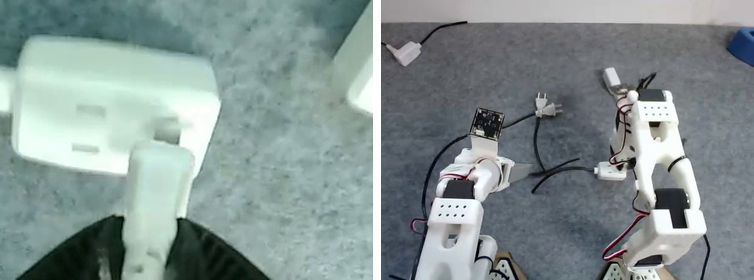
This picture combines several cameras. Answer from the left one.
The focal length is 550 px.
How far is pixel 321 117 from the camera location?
154mm

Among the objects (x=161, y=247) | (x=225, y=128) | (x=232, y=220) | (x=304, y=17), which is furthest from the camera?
(x=232, y=220)

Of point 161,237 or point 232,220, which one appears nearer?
point 161,237

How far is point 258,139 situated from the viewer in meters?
0.160

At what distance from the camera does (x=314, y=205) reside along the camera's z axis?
17.4 centimetres

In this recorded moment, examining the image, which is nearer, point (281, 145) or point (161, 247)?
point (161, 247)

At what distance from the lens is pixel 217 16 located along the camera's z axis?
0.454 feet

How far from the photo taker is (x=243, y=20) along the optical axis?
138mm

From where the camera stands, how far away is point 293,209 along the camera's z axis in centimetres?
17.6

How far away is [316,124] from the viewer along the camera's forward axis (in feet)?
0.510

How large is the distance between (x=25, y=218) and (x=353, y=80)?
117 millimetres

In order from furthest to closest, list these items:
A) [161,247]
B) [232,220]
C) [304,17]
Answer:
[232,220] → [304,17] → [161,247]

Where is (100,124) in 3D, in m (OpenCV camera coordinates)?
(-0.021, -0.004, 0.133)

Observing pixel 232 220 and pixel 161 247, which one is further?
pixel 232 220

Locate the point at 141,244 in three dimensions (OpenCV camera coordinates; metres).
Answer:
(-0.009, 0.022, 0.115)

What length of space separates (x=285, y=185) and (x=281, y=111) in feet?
0.091

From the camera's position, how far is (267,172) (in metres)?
0.167

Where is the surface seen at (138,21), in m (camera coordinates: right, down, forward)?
(-0.012, -0.030, 0.140)

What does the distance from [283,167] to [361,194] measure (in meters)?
0.026

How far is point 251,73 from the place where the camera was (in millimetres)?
147

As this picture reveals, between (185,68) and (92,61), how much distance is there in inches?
0.89

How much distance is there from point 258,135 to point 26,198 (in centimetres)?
7.8
